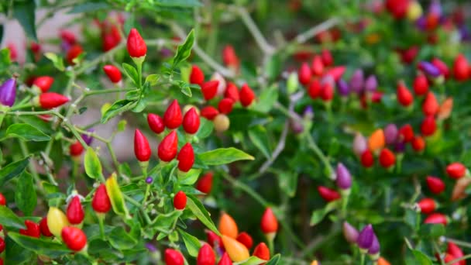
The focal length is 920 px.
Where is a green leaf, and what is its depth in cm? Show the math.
Location: (40, 245)
Opposite edges: (8, 236), (70, 252)
Size in pixels = √((70 − 8)² + (252 − 236)²) = 64 px
Physical size ≈ 3.8 cm
Depth = focal length × physical size ÷ size in pixels = 920 × 3.8 ÷ 64 = 54.6 cm
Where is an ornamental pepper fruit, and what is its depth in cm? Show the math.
Location: (168, 147)
Opposite edges: (163, 161), (174, 131)
Size in pixels = √((174 − 163)² + (161 − 131)²) = 32 px
Physical size ≈ 2.0 cm
Depth = focal length × physical size ÷ size in pixels = 920 × 2.0 ÷ 32 = 57.5 cm
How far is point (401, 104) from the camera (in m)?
0.78
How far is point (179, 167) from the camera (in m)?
0.59
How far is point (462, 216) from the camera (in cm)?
70.4
